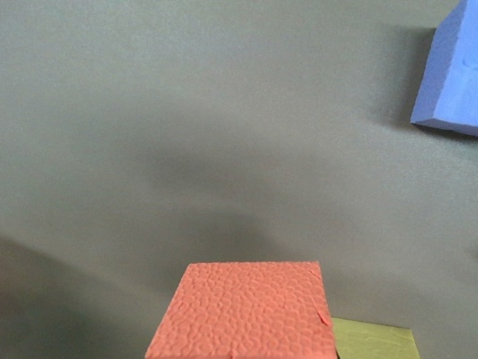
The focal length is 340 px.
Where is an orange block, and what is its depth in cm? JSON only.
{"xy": [240, 355], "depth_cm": 10.0}
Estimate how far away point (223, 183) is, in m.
0.255
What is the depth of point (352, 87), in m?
0.225
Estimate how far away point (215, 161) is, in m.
0.253
